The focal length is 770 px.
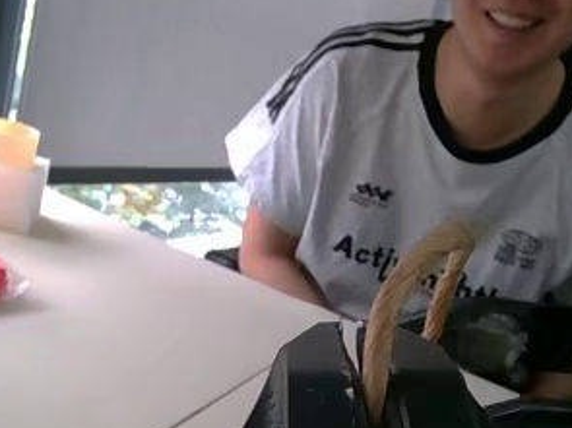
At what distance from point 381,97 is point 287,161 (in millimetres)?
130

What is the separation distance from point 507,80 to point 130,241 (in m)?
0.429

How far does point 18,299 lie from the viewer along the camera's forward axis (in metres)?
0.570

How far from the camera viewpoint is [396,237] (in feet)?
2.955

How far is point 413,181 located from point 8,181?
44.7cm

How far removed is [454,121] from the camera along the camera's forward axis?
0.876 meters

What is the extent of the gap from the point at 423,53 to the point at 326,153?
0.156 meters

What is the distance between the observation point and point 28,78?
39.97 inches

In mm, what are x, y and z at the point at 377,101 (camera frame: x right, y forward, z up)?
(104, 899, 126)

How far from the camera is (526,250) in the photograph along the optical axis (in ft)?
2.865

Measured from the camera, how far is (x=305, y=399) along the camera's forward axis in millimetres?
72

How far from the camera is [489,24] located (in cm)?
79.0

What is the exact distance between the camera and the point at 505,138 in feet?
2.857

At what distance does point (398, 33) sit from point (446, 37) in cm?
6.2

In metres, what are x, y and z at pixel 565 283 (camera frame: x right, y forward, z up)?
(0.321, 0.881, -0.081)

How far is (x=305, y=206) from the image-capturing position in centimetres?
92.6

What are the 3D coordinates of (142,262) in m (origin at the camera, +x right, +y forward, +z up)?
(-0.137, 0.736, -0.048)

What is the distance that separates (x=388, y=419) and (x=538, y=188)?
0.845 m
